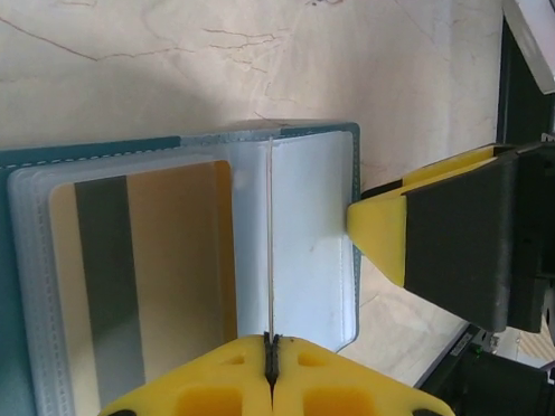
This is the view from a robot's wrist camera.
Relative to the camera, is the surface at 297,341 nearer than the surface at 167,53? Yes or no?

yes

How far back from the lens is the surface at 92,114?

Roughly 10.3 centimeters.

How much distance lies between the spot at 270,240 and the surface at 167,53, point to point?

Around 6.7 centimeters, point to point.

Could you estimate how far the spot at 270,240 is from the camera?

14.8 centimeters or so.

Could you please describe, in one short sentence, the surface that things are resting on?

Things are resting on a pale, marble-look surface with reddish-brown veins.

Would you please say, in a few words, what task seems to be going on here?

Handling an open card holder

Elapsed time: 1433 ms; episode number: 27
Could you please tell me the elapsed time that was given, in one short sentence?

The elapsed time given was 1433 ms.

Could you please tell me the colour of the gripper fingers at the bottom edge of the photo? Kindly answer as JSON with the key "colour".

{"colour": "yellow"}

